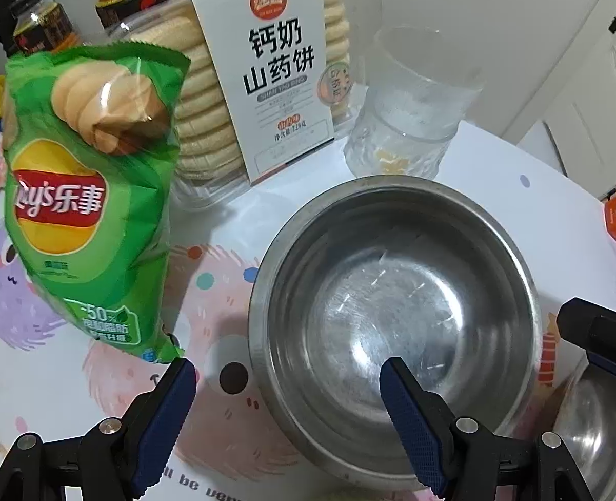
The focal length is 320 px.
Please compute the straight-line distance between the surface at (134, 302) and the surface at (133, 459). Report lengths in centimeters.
Roughly 10.1 cm
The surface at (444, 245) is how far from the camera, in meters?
Roughly 0.207 m
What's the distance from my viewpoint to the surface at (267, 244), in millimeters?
Roughly 223 mm
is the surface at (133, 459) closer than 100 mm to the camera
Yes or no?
Yes
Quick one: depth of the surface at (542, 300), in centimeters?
Roughly 22.3 cm
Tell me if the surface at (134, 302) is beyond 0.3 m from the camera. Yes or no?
No
